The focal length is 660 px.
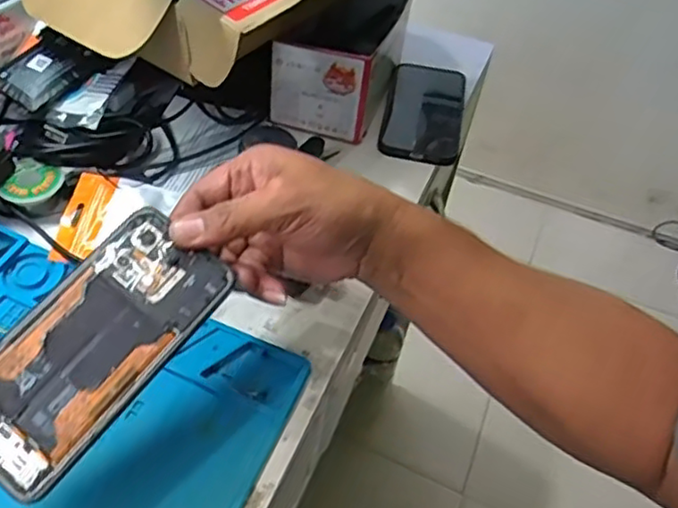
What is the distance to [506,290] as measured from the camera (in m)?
0.406

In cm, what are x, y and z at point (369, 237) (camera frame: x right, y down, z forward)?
(1.7, -1.0, 38.5)

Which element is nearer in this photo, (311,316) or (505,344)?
(505,344)

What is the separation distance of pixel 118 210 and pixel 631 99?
4.094 ft

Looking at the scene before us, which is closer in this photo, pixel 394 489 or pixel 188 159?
pixel 188 159

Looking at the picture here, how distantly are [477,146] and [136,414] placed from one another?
5.169 ft

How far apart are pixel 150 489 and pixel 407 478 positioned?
0.893 metres

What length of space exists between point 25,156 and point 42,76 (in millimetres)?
85

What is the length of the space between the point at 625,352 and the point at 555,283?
54mm

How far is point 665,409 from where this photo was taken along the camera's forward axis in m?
0.405

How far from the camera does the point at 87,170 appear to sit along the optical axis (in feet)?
1.787

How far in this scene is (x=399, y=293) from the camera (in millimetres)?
415

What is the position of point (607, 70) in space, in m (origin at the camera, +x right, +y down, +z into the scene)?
(0.552, -0.384, 1.418)

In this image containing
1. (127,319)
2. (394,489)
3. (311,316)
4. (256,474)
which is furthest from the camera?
(394,489)

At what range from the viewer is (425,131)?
6.752 ft

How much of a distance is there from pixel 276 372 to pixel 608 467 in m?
0.221

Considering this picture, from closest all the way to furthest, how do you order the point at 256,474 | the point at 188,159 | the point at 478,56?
1. the point at 256,474
2. the point at 188,159
3. the point at 478,56

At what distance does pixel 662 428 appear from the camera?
408 millimetres

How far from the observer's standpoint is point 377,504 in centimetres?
120.8

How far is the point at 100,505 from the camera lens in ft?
1.241

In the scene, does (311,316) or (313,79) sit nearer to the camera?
(311,316)

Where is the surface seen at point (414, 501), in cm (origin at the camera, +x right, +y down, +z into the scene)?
(12.7, 43.3, 120.9)

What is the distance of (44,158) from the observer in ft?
1.753
